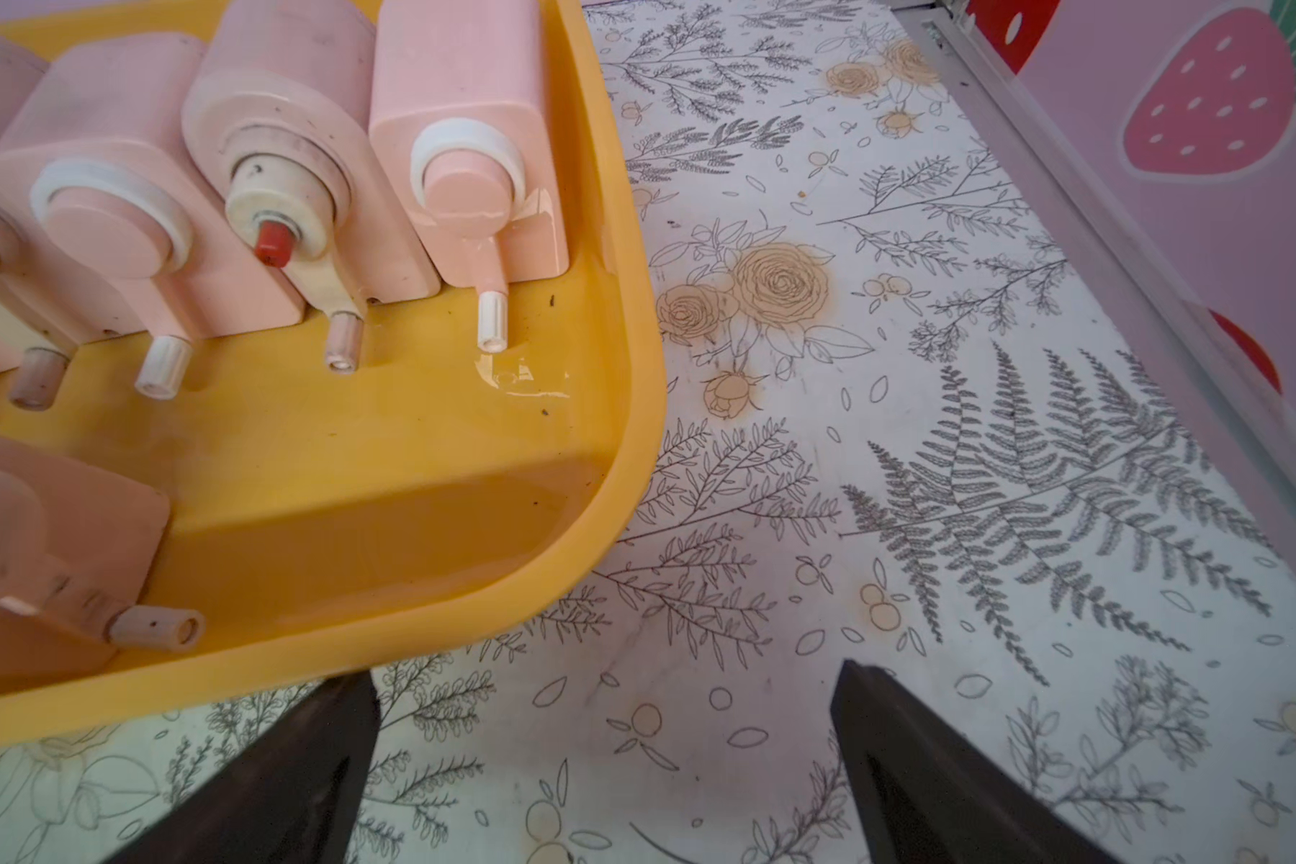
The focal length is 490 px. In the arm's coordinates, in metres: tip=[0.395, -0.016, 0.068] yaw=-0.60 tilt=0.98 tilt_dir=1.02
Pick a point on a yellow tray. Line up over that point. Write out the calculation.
Yellow tray: at (397, 505)
Where the gripper would land: (617, 706)
Offset right in the image: about -0.078 m
Offset up in the image: about 0.058 m
Image right, in the arm's axes = (cos(yaw), sin(yaw)) = (cos(-0.60), sin(-0.60)) = (0.825, -0.565)
Image up, in the arm's axes = (-sin(yaw), cos(yaw)) = (0.565, 0.825)
Move = offset right * image right + offset up * image up = -0.078 * (0.825, -0.565) + 0.058 * (0.565, 0.825) = (-0.032, 0.092) m
New position = tip + move = (0.395, -0.016) + (-0.032, 0.092) = (0.363, 0.076) m
Distance to move = sqrt((-0.032)^2 + 0.092^2) = 0.097 m
Lined up already (within 0.02 m)? 0.097 >= 0.02, so no
